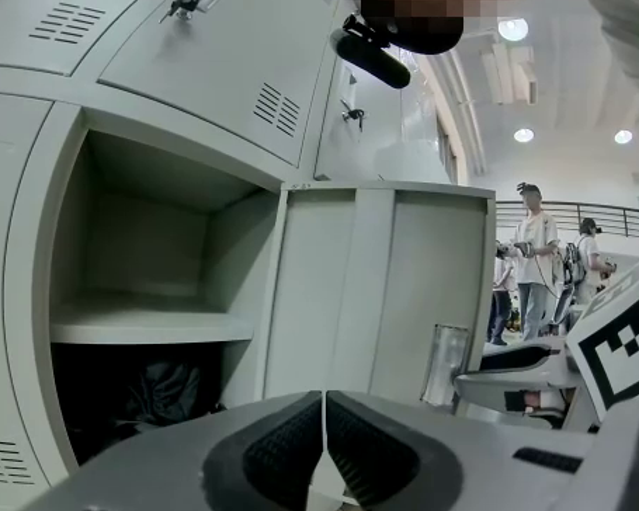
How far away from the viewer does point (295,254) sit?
Its depth is about 26.7cm.

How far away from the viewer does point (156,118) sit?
Its depth is about 16.3cm.

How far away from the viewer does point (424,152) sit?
Its depth is about 56.9cm.

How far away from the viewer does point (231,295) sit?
Its depth is about 38.4cm.

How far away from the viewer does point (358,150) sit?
Its depth is about 39.3cm.

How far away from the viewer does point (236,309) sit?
Its depth is about 36.0cm.

